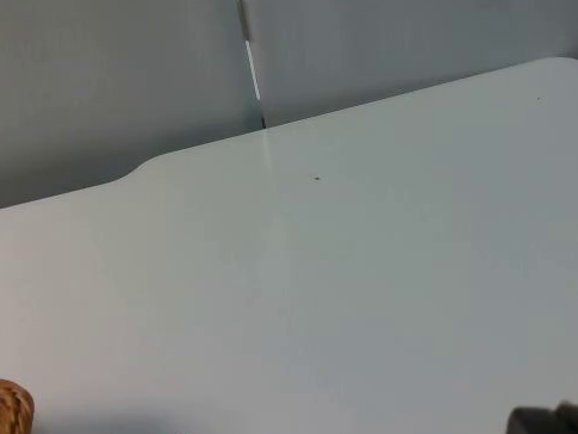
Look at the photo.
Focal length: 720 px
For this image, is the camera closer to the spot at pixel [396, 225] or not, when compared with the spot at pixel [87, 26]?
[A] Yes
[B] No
[A]
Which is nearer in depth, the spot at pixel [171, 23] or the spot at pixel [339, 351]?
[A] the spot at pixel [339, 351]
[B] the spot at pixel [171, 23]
[A]
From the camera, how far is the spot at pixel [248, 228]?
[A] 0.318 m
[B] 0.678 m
[B]
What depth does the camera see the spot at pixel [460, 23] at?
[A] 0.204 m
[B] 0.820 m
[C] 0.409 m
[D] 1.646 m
[B]
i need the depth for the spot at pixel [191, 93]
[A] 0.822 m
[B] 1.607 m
[A]
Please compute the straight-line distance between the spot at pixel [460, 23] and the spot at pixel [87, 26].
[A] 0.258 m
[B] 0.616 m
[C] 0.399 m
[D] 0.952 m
[C]
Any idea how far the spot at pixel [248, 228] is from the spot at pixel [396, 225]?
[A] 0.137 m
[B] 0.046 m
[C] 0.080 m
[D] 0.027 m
[A]
